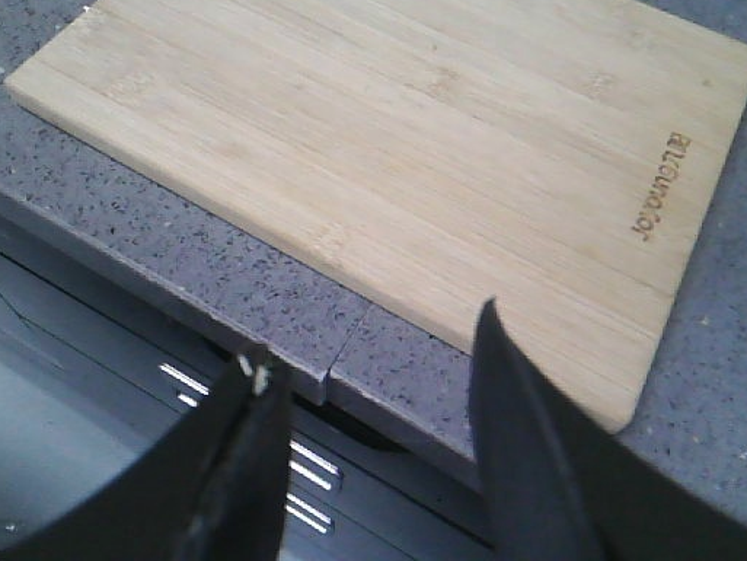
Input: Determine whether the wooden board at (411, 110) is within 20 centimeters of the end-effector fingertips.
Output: No
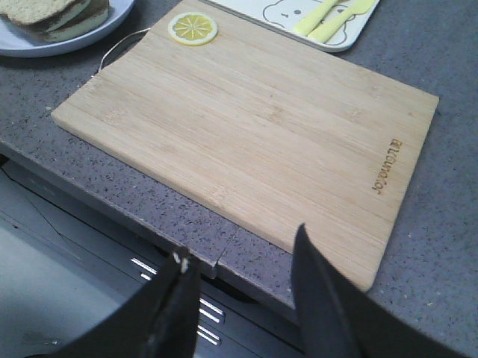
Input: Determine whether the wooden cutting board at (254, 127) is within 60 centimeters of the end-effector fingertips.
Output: Yes
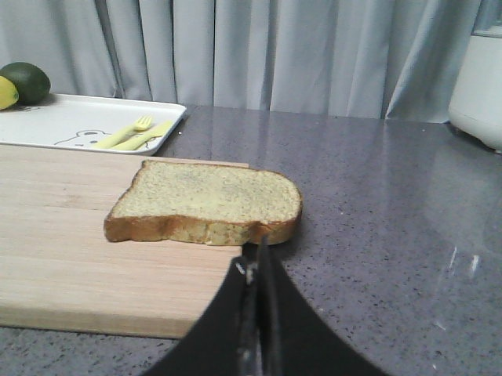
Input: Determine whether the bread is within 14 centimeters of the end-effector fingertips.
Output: No
